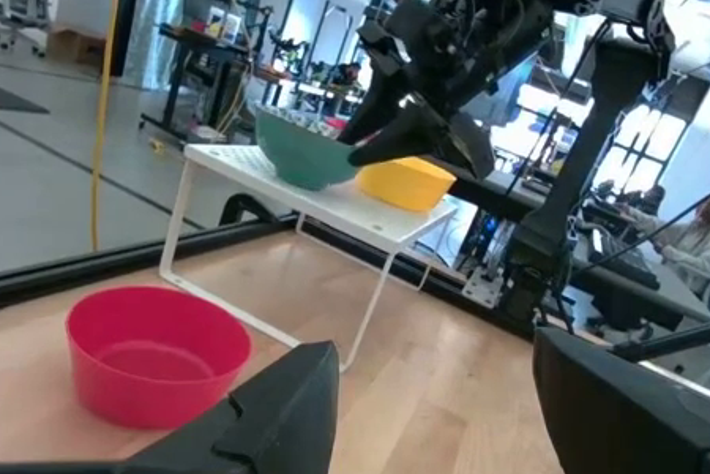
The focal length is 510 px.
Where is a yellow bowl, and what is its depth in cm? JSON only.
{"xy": [406, 182], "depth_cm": 53.3}
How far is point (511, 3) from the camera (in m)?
0.398
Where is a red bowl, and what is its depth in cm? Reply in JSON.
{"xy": [161, 346], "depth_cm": 39.4}
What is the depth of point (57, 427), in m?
0.295
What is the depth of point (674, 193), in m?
4.498
